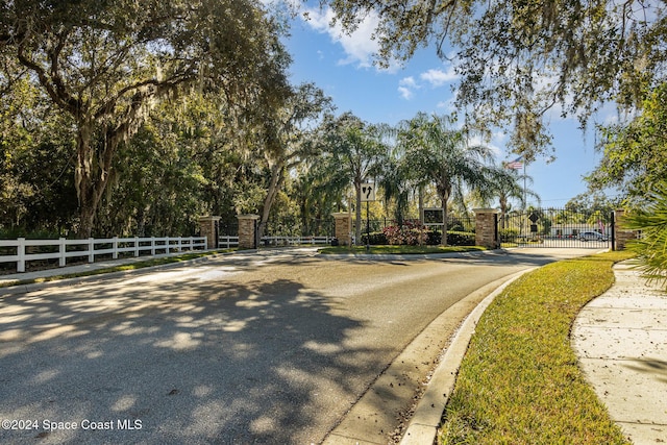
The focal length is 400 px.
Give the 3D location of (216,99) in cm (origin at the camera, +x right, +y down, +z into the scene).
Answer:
(-465, -488, 1591)

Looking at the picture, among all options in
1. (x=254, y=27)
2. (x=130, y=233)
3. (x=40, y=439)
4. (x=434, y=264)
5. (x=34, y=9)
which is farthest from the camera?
(x=130, y=233)

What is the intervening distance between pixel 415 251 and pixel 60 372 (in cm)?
1693

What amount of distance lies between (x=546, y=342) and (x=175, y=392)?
156 inches

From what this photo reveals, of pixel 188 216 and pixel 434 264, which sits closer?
pixel 434 264

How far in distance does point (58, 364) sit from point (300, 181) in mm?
34555

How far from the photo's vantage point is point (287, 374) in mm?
3832

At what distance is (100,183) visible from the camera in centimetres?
1636

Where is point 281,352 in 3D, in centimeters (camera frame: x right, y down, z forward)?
(-57, 145, 445)

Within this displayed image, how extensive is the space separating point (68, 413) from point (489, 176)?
2516cm

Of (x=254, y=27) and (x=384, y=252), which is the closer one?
(x=254, y=27)

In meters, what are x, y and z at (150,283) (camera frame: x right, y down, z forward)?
(-4.44, 1.49, 9.74)

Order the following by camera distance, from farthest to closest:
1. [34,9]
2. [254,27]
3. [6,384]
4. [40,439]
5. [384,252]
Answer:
[384,252]
[254,27]
[34,9]
[6,384]
[40,439]

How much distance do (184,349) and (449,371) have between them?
284 cm

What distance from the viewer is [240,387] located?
3.50m

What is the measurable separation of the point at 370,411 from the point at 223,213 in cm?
3044

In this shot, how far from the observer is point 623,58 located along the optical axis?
24.8 feet

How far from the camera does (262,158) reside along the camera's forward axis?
89.1 ft

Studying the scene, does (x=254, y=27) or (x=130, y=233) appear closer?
(x=254, y=27)

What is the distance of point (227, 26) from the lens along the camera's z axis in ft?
37.0

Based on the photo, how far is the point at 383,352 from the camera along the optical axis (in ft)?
15.3

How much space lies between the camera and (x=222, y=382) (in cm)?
356

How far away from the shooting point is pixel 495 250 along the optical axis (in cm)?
2256
